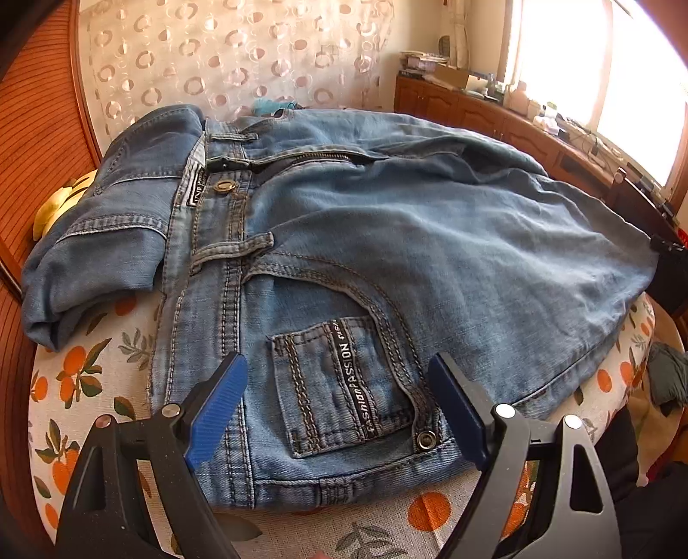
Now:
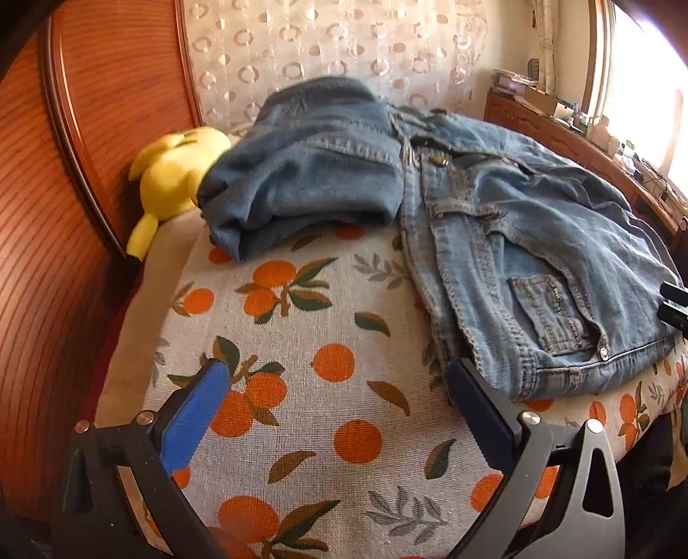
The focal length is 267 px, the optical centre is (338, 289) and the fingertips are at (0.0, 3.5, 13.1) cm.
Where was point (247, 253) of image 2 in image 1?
[57, 343]
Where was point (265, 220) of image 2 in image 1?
[57, 315]
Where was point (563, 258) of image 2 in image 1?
[379, 284]
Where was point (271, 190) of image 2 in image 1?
[52, 288]
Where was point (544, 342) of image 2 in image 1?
[294, 437]
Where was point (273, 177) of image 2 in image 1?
[50, 277]
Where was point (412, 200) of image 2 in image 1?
[176, 255]
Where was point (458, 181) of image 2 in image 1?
[235, 211]
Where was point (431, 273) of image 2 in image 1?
[166, 352]
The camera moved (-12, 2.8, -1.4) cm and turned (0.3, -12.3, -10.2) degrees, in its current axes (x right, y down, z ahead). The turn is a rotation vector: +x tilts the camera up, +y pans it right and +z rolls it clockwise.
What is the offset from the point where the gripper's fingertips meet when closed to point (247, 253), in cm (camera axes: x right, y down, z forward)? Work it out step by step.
Same point in image 1: (57, 343)
Lens distortion: too large to triangulate
Depth ≈ 16.3 cm
Right of the camera ≈ -5.8 cm
Down from the camera ≈ -2.3 cm
From the fingertips = (right, down, depth) − fingertips = (-5.8, -2.3, 16.3) − (0.0, 3.5, 13.1) = (-5.8, -5.8, 3.2) cm
Between the fingers? no
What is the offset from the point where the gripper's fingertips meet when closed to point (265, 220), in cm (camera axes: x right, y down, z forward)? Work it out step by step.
Same point in image 1: (57, 315)
Lens distortion: too large to triangulate
Depth ≈ 15.4 cm
Right of the camera ≈ -4.4 cm
Down from the camera ≈ -4.2 cm
From the fingertips = (right, down, depth) − fingertips = (-4.4, -4.2, 15.4) − (0.0, 3.5, 13.1) = (-4.4, -7.7, 2.3) cm
Between the fingers? no
